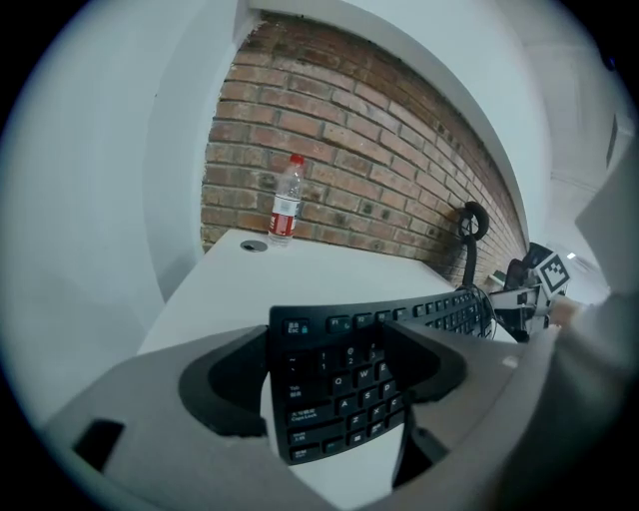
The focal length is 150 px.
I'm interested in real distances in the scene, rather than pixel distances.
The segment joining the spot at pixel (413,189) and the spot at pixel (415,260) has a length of 12.5 in.
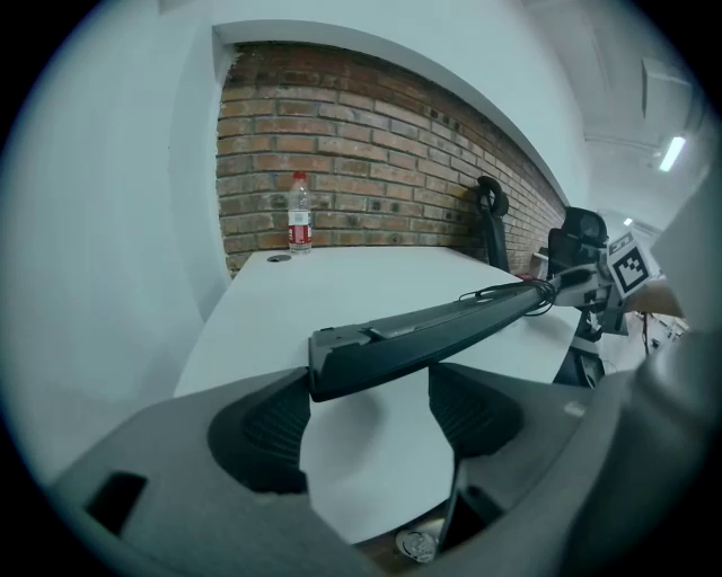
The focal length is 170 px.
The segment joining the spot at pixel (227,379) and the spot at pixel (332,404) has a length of 4.1 in.
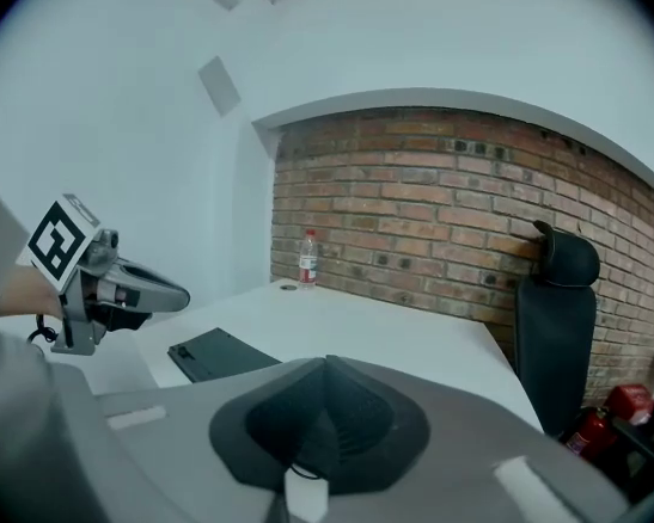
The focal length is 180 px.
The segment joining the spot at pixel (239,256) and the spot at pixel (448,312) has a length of 31.6 in.
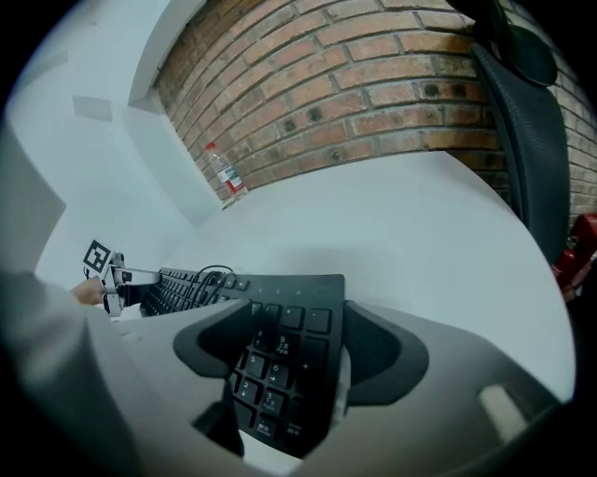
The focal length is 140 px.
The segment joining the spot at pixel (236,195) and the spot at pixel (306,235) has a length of 15.2 in.
